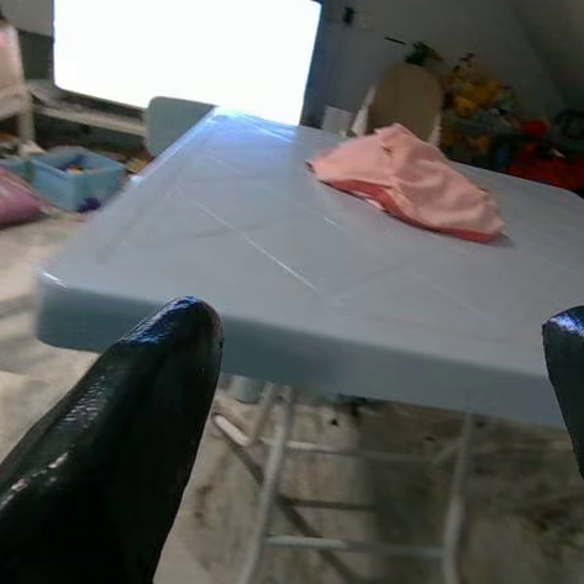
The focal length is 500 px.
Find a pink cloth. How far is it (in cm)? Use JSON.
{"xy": [388, 167], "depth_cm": 54.1}
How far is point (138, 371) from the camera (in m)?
0.069
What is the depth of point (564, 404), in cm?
9.5
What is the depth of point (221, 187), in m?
0.450
